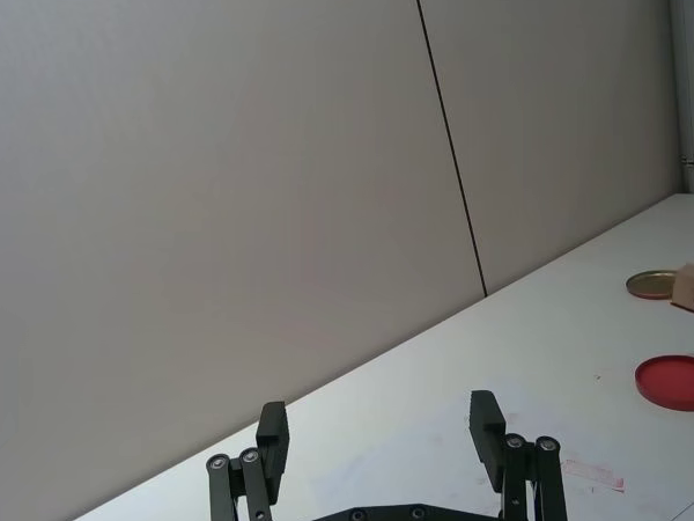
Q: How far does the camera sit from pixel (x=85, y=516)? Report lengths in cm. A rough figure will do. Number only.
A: 44
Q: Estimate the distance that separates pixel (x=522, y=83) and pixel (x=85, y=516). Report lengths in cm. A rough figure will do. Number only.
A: 70
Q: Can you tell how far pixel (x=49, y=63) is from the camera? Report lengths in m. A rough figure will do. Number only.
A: 0.39
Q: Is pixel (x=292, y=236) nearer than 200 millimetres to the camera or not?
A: nope
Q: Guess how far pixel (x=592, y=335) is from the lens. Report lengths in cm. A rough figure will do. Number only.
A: 47
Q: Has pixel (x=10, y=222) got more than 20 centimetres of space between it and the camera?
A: yep
